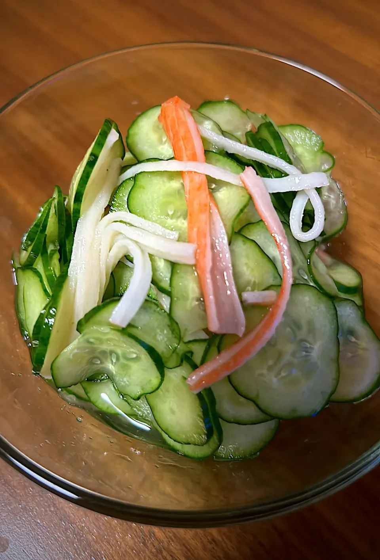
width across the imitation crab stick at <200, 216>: 0.010m
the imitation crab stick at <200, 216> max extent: 0.075m
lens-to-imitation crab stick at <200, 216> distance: 0.188m
